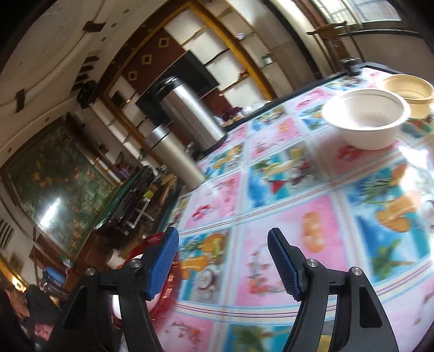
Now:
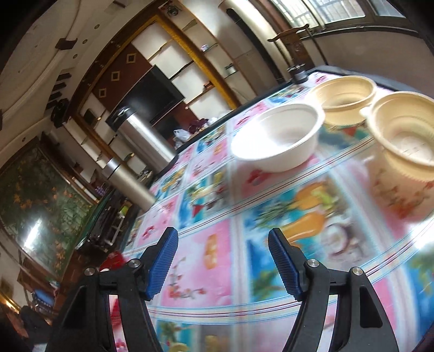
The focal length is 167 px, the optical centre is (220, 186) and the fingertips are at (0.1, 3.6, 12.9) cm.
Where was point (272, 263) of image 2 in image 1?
[388, 238]
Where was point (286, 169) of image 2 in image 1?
[376, 149]
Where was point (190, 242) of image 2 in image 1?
[275, 222]
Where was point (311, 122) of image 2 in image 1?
[394, 107]
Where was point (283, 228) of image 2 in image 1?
[389, 204]
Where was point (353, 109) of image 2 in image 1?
[421, 104]
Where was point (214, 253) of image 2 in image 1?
[318, 233]
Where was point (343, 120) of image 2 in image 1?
[413, 112]
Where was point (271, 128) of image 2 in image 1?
[352, 109]
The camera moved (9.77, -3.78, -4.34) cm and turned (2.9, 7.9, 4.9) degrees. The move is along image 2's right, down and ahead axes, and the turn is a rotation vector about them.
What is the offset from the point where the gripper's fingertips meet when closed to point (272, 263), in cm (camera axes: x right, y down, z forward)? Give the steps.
In image 1: (388, 238)
Lens distortion: too large to triangulate
Depth ≈ 15.4 cm
Right of the camera ≈ 5.3 cm
Down from the camera ≈ 8.0 cm
From the fingertips = (right, down, depth) - fingertips = (5.3, 8.0, 15.4) - (0.1, 3.6, 12.9) = (5.2, 4.4, 2.5) cm
Would the fingertips close on that exact spot? no
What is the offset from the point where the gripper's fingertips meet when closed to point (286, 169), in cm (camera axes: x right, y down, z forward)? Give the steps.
In image 1: (376, 149)
Lens distortion: too large to triangulate
Depth ≈ 21.8 cm
Right of the camera ≈ 9.0 cm
Down from the camera ≈ -2.3 cm
From the fingertips = (right, down, depth) - fingertips = (9.0, -2.3, 21.8) - (0.1, 3.6, 12.9) = (8.9, -5.9, 8.9) cm
Would the fingertips close on that exact spot? no
